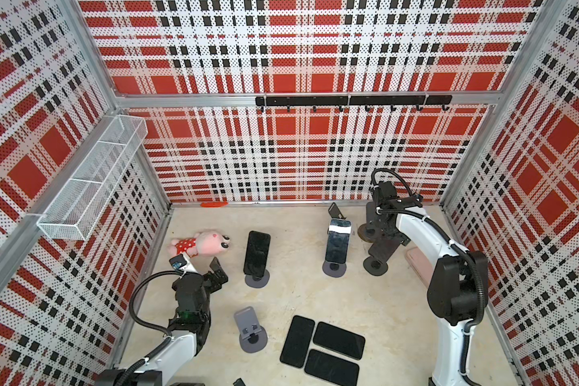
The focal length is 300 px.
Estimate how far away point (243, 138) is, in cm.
104.9
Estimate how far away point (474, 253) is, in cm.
56.2
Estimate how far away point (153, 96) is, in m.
0.912
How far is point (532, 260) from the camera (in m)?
0.830
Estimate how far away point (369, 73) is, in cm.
87.3
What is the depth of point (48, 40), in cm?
69.2
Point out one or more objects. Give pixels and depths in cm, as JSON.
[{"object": "black phone", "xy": [299, 332], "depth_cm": 88.3}, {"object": "black smartphone on stand", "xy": [342, 372], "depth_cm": 81.9}, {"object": "white wire mesh basket", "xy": [73, 213], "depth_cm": 69.3}, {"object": "grey stand", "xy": [253, 339], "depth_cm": 87.3}, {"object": "black hook rail", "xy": [366, 101], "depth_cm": 89.3}]
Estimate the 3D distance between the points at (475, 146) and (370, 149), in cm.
35.5
